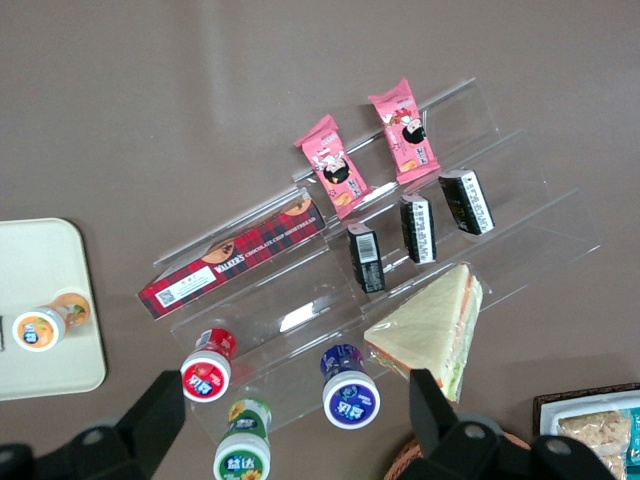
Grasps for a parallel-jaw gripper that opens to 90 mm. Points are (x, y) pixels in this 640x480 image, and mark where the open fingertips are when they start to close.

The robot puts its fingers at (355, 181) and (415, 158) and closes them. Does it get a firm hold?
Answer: No

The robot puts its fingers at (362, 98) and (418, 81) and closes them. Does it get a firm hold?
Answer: No

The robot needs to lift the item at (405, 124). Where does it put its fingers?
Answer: [[368, 144], [429, 124]]

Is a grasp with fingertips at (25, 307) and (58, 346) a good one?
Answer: Yes

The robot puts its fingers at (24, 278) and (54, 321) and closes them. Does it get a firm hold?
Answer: No

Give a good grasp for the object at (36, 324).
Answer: [[33, 299], [70, 343]]

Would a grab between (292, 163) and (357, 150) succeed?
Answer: Yes

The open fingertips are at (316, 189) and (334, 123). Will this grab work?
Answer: No

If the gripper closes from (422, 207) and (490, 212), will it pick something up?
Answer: No

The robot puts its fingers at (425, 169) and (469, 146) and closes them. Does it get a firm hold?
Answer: No

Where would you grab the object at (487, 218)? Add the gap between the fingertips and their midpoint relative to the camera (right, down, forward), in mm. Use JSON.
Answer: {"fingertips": [[429, 194], [497, 205]], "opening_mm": 87, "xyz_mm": [169, -49, 465]}

